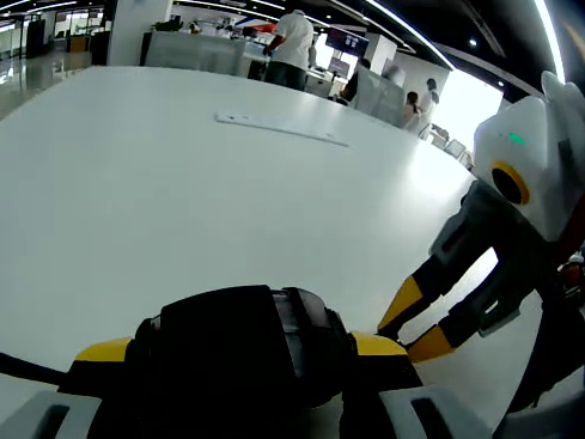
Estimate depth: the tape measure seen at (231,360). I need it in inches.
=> 2.5 inches
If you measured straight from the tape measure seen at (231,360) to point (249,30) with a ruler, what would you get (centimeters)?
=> 667.0 centimeters
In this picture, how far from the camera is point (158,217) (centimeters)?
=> 19.9 centimeters
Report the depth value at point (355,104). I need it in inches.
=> 53.4 inches
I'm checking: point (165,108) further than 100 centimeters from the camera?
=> No
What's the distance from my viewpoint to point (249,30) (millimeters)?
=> 4831 millimeters
